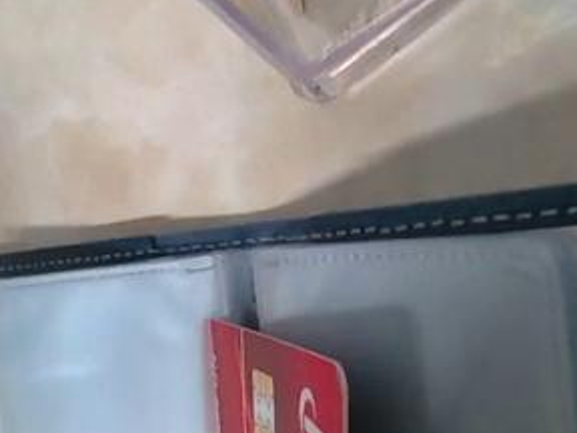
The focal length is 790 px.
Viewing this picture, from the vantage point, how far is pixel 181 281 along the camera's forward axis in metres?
0.136

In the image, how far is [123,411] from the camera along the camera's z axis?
0.140 meters

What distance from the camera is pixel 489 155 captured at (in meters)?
0.109

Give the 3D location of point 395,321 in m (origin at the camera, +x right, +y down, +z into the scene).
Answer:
(0.014, 0.014, 0.102)

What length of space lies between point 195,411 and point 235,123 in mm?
49

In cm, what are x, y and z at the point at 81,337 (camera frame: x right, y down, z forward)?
(-3.8, 2.2, 14.4)

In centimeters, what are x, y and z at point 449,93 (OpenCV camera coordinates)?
(2.3, -1.7, 11.2)

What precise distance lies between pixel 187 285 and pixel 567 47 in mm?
71

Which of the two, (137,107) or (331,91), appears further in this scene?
(137,107)

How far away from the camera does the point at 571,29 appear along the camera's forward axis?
10.1cm

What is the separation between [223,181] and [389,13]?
0.134 feet

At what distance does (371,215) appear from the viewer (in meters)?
0.117

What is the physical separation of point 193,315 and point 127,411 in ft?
0.074

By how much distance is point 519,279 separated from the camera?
8.7cm

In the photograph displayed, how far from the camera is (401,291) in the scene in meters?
0.102

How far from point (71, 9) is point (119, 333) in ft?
0.211

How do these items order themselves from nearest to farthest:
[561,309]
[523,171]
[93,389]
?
1. [561,309]
2. [523,171]
3. [93,389]

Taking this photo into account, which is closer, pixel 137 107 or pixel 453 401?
pixel 453 401

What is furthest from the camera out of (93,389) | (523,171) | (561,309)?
(93,389)

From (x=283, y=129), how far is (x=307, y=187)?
10 millimetres

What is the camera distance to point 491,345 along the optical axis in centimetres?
9.0

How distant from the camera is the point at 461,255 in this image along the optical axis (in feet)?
0.309

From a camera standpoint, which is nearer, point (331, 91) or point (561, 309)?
point (561, 309)
